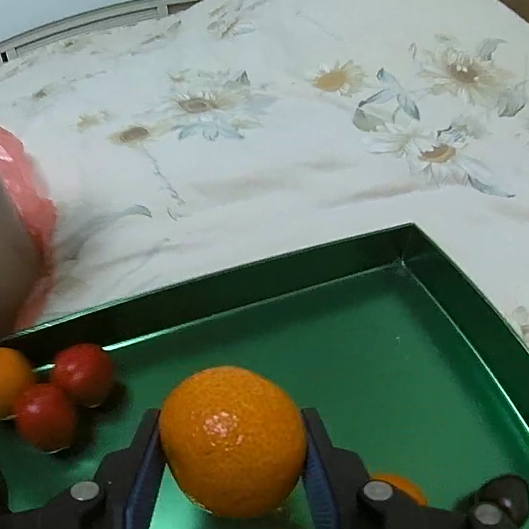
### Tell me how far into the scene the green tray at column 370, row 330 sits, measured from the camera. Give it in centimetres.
20.9 cm

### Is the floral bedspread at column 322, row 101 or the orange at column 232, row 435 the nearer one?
the orange

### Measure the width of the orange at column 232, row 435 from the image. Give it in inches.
1.5 in

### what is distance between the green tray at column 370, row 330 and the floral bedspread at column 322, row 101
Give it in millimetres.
336 mm

